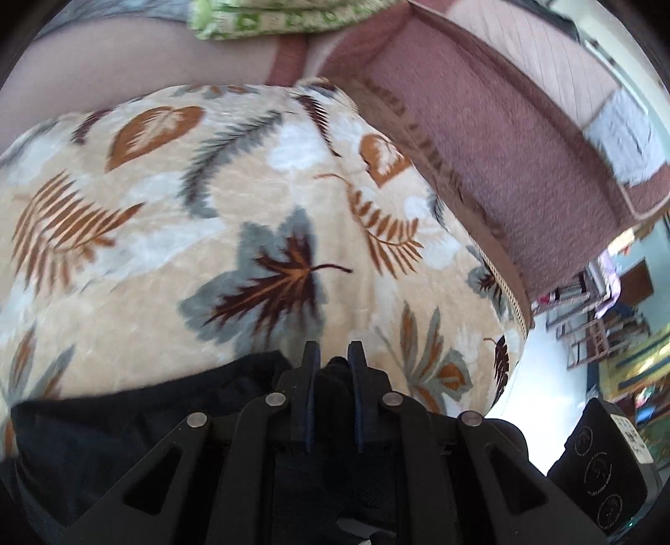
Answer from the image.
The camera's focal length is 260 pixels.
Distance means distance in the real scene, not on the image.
The straight-line distance between the spot at (533, 188) and the spot at (204, 90) is sixty-five centimetres.
In the real scene, the spot at (227, 82) and the spot at (405, 287) are separated by forty-nine centimetres, point to point.
The z-distance from the camera to the spot at (503, 273) is forty centimetres.
Checking the spot at (533, 188) against the spot at (447, 143), the farther from the camera turns out to be the spot at (447, 143).
From the lens, the spot at (405, 287) is about twenty-nine centimetres away.
In camera coordinates, the spot at (227, 82) has a depth of thirty-six centimetres.
The range from the camera to the spot at (300, 167) is twenty-eight centimetres.
